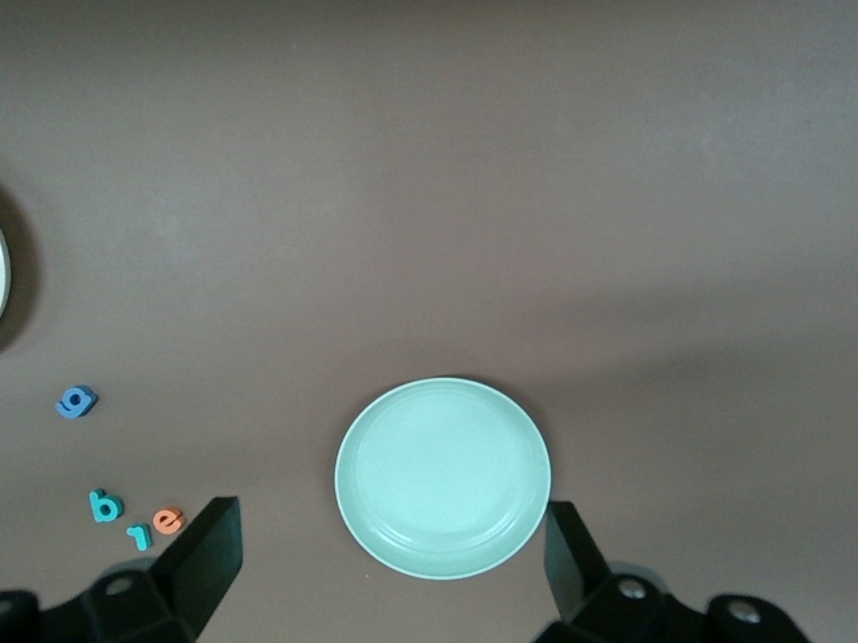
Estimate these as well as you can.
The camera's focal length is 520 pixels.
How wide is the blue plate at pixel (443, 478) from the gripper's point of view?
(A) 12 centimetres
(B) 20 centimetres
B
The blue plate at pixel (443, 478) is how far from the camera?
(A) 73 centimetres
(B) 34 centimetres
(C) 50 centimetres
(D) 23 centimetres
C
